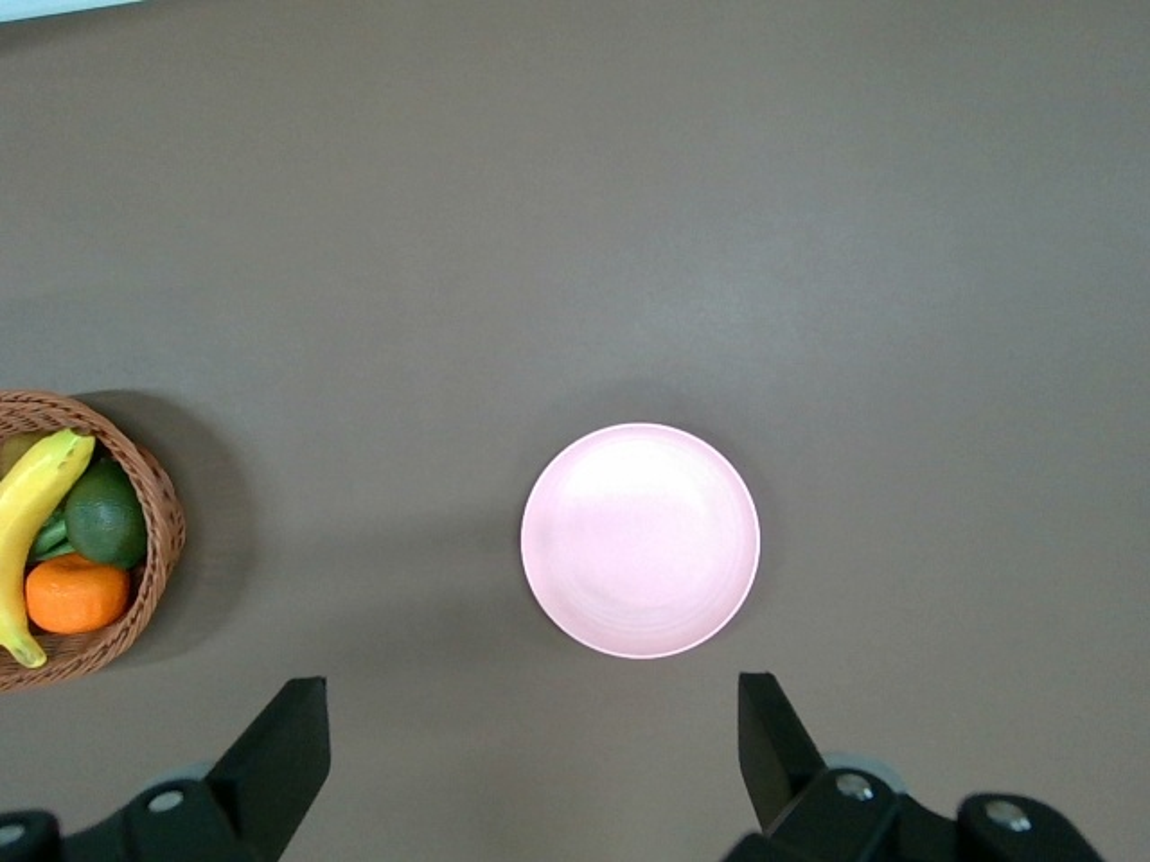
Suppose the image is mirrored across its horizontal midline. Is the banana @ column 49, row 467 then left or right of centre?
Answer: left
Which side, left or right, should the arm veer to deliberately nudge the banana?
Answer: left
